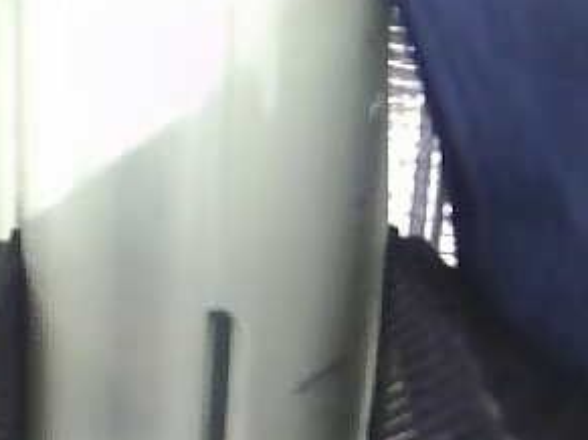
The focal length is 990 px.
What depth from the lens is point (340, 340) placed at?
0.103m

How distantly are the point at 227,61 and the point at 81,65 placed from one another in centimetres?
1.4

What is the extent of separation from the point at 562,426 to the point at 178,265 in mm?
35

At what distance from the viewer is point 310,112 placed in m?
0.091

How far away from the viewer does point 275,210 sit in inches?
3.66

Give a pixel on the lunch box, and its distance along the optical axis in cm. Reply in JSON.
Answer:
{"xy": [144, 146], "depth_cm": 9.1}

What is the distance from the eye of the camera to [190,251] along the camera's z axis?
93mm

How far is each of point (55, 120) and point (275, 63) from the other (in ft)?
0.073

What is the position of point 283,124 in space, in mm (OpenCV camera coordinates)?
(-1, -9, 91)

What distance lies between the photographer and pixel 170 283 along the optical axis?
0.094 metres

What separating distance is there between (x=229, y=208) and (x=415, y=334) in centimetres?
2.2

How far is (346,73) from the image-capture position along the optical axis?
92 mm

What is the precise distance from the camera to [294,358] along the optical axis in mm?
98

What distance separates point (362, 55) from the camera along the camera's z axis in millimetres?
93

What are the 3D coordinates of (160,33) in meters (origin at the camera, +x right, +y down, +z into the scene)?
(-0.012, -0.017, 0.087)
